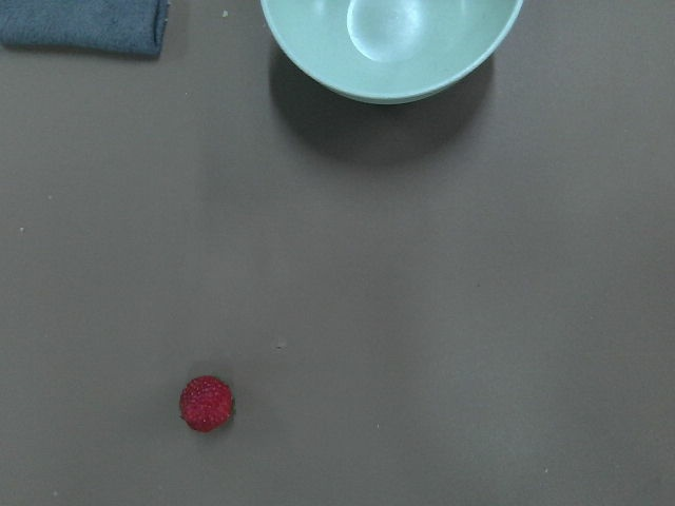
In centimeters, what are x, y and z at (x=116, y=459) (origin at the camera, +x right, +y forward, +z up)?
(-14.3, 31.3, -13.4)

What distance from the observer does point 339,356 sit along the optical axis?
298 millimetres

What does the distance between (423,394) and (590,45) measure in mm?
227

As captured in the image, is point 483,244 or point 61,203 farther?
point 61,203

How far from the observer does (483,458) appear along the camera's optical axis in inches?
11.31

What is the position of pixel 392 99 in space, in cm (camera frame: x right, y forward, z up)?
(2.7, 24.2, 7.5)

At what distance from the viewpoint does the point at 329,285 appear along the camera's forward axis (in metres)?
0.299

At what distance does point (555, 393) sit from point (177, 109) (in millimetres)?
288

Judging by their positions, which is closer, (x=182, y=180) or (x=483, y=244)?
(x=483, y=244)

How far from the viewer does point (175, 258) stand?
1.018 ft

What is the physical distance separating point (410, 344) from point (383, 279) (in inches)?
1.65

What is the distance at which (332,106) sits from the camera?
300mm

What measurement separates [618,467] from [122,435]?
30.1 centimetres

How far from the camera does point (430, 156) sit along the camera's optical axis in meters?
0.293

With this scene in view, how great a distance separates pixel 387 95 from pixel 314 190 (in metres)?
0.083

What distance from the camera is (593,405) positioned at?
0.921 feet

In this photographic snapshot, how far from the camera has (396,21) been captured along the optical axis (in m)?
0.290

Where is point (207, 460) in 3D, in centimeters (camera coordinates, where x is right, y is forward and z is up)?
(-8.3, 30.6, -13.1)

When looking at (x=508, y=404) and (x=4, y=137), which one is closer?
(x=508, y=404)

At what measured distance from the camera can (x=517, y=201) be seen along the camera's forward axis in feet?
0.941

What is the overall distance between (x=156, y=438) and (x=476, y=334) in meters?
0.210
